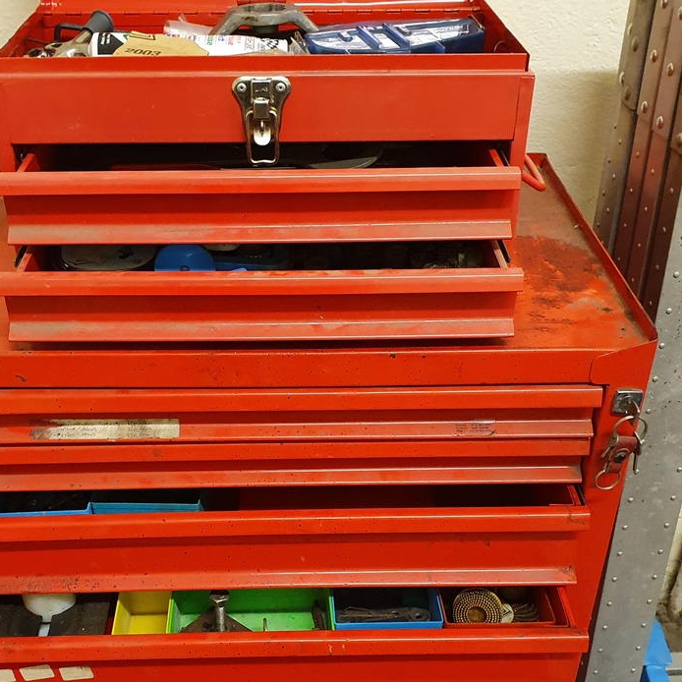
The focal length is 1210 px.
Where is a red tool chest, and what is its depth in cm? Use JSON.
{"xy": [347, 539], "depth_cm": 117.7}
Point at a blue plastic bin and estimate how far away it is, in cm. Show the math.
Position in the image: (147, 501)
Edge pixels: (92, 501), (199, 500)
Size in the image = √((199 − 92)² + (501 − 500)²) = 107 px
Actual size ≈ 11.0 cm
Distance from the camera = focal length × actual size ÷ size in the image = 1210 × 11.0 ÷ 107 = 124.4 cm
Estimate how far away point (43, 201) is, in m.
1.042
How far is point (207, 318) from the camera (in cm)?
108.2
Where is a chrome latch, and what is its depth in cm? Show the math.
Position in the image: (261, 116)
Edge pixels: (260, 78), (263, 166)
Size in the image = √((263 − 260)² + (166 − 78)²) = 88 px
Actual size ≈ 7.4 cm
Distance from the camera = focal length × actual size ÷ size in the image = 1210 × 7.4 ÷ 88 = 101.8 cm
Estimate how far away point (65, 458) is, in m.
1.121
